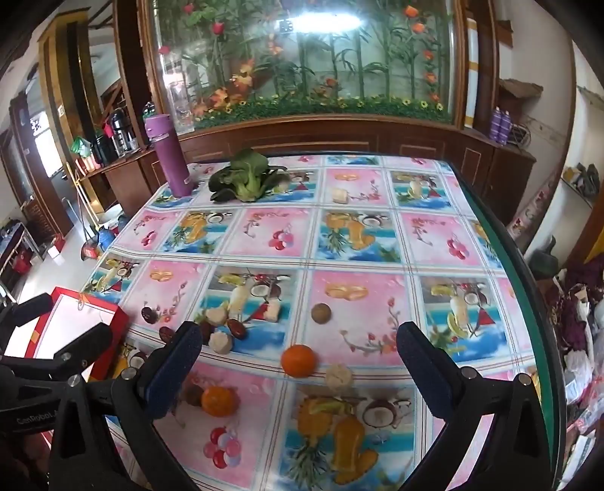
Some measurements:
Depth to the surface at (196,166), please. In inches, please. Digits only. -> 26.1
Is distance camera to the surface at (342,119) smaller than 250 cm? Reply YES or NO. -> YES
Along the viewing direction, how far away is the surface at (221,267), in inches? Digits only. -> 13.1
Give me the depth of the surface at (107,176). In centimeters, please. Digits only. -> 121.1
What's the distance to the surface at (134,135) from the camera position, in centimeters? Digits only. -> 121.8
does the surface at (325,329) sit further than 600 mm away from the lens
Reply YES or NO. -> NO
